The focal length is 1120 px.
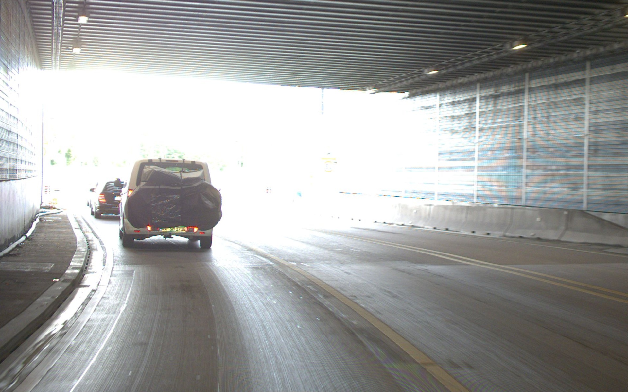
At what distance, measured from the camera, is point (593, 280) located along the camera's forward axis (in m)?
16.6

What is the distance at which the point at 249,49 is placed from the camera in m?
33.4

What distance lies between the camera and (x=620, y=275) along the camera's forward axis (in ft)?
56.5

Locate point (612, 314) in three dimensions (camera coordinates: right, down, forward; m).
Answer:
(3.31, 1.34, 12.31)

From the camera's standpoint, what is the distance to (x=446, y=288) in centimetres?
1528

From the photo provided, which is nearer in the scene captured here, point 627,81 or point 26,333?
point 26,333

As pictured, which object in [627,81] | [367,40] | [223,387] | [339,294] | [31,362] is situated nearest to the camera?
[223,387]

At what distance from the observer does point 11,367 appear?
8806 millimetres

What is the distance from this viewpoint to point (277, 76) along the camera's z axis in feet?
139

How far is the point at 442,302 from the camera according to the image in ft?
43.9

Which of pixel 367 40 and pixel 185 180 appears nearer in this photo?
pixel 185 180

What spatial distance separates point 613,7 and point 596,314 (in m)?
12.4

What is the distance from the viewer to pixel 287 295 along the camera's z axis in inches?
558

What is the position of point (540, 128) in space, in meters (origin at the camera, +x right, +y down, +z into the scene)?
(6.80, -1.88, 33.38)

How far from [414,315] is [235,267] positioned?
6821 mm

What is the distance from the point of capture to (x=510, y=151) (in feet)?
117

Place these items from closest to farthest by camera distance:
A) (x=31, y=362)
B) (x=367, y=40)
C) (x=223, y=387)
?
(x=223, y=387) < (x=31, y=362) < (x=367, y=40)

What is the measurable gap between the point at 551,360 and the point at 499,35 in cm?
2011

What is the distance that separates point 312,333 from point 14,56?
10692 mm

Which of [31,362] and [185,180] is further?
[185,180]

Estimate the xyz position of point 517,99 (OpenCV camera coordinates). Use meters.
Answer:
(6.45, -2.88, 35.15)

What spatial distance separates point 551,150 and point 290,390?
1013 inches

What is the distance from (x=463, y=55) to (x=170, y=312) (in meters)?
21.9
